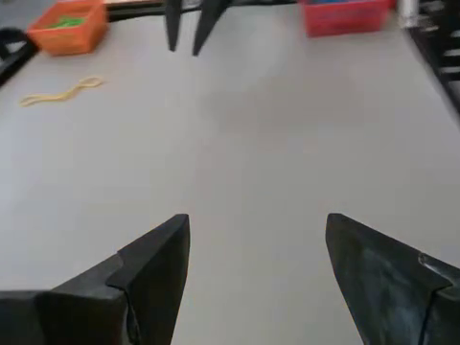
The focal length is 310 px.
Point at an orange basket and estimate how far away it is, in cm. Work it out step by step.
Position in the image: (71, 39)
Edge pixels: (28, 30), (106, 25)
Size in the image = sqrt((106 - 28)^2 + (30 - 25)^2) = 78 px
True size: about 14.8 cm
Distance from the camera = focal length * true size / size in the image = 310 * 14.8 / 78 = 58.8 cm
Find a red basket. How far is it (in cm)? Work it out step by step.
Position in the image: (335, 18)
Edge pixels: (305, 18), (385, 18)
Size in the image = 385 - 305 = 80 px
True size: about 13.6 cm
Distance from the camera = focal length * true size / size in the image = 310 * 13.6 / 80 = 52.7 cm
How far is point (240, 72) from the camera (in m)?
0.508
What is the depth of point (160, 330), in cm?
7.8
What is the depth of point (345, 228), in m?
0.091
